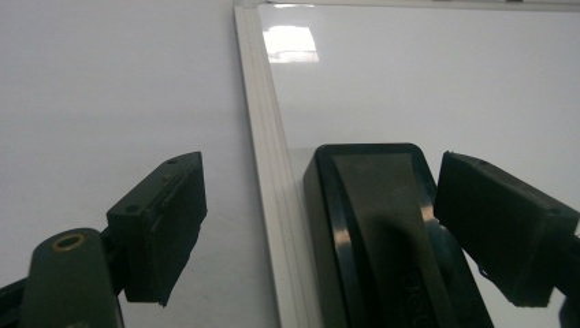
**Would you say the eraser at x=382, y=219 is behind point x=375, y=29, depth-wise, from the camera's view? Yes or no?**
no

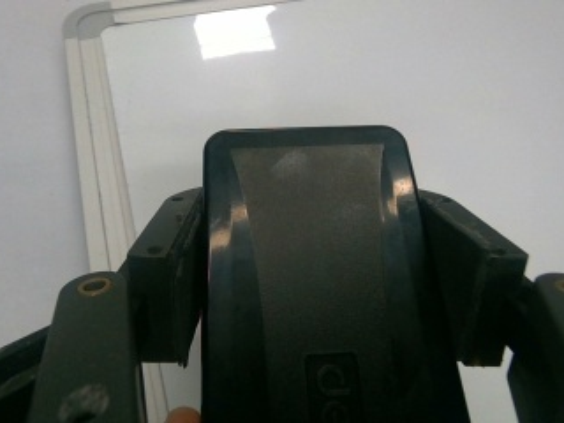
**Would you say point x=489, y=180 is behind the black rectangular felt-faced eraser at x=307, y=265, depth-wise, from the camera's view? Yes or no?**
yes

